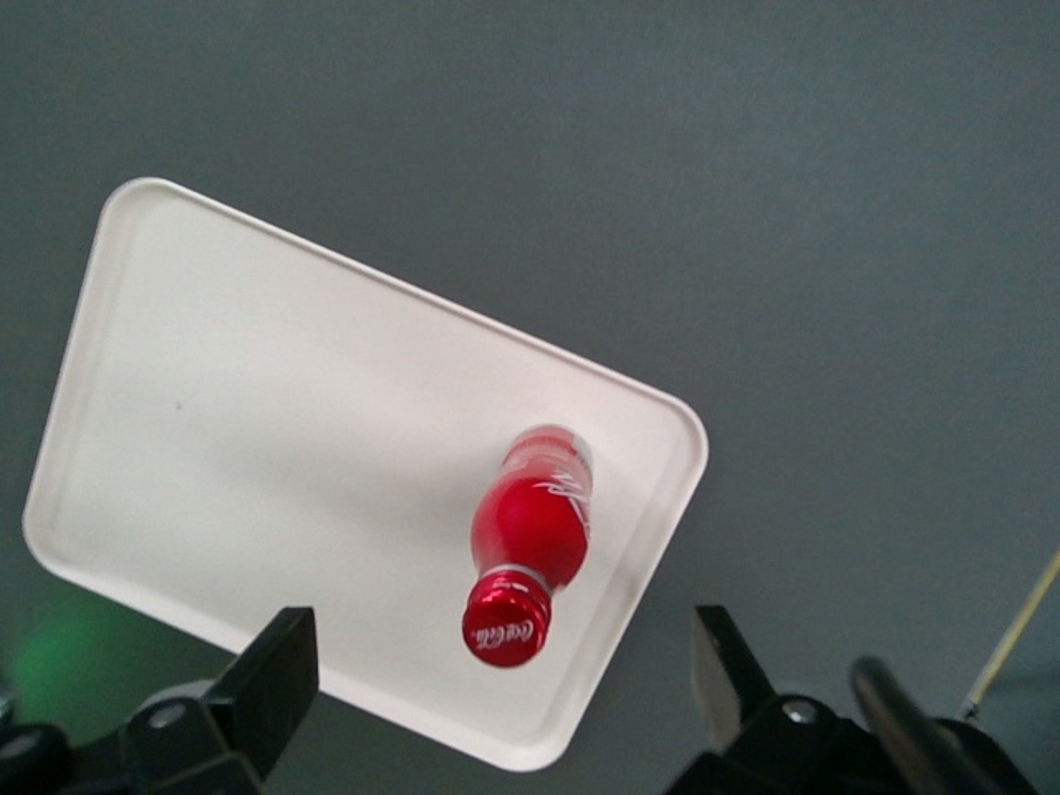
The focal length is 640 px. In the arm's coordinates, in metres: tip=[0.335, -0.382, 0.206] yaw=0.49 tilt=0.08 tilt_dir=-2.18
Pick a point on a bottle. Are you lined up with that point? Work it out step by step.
Bottle: pixel (534, 539)
Going straight down, the gripper lands at: (503, 597)
Error right in the image ≈ 0.005 m
Error up in the image ≈ -0.001 m
Image right, in the arm's axes = (cos(yaw), sin(yaw)) = (cos(0.49), sin(0.49)) = (0.882, 0.471)
Image up, in the arm's axes = (-sin(yaw), cos(yaw)) = (-0.471, 0.882)
Move = error right × image right + error up × image up = 0.005 × (0.882, 0.471) + (-0.001) × (-0.471, 0.882) = (0.005, 0.001) m
Goal = tip + move = (0.335, -0.382) + (0.005, 0.001) = (0.340, -0.381) m
Distance to move = √(0.005² + 0.001²) = 0.005 m
Lined up (within 0.02 m)? 0.005 < 0.02, so yes
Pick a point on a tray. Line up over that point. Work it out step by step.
Tray: pixel (265, 448)
Going straight down, the gripper lands at: (503, 597)
Error right in the image ≈ -0.163 m
Error up in the image ≈ -0.007 m, ignoring height (the point only appears above the landing spot because of the viewpoint)
Image right, in the arm's axes = (cos(yaw), sin(yaw)) = (cos(0.49), sin(0.49)) = (0.882, 0.471)
Image up, in the arm's axes = (-sin(yaw), cos(yaw)) = (-0.471, 0.882)
Move = error right × image right + error up × image up = -0.163 × (0.882, 0.471) + (-0.007) × (-0.471, 0.882) = (-0.140, -0.083) m
Goal = tip + move = (0.335, -0.382) + (-0.140, -0.083) = (0.195, -0.465) m
Distance to move = √((-0.140)² + (-0.083)²) = 0.163 m
Lined up to begin with (within 0.02 m)? 0.163 ≥ 0.02, so no
